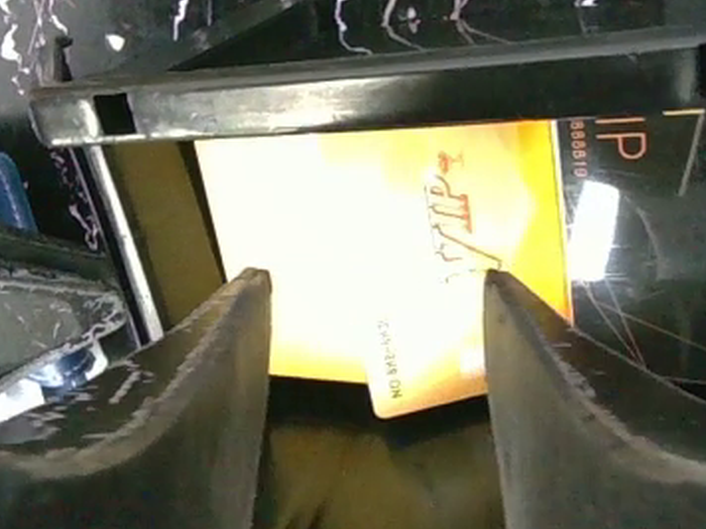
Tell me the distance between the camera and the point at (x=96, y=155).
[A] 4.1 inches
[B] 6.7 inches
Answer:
B
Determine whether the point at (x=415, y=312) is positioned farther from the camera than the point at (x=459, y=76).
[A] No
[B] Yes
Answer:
B
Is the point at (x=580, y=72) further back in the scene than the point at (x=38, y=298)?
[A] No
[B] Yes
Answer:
A
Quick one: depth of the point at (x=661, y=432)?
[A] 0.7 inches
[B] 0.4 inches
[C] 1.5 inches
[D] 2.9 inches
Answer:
D
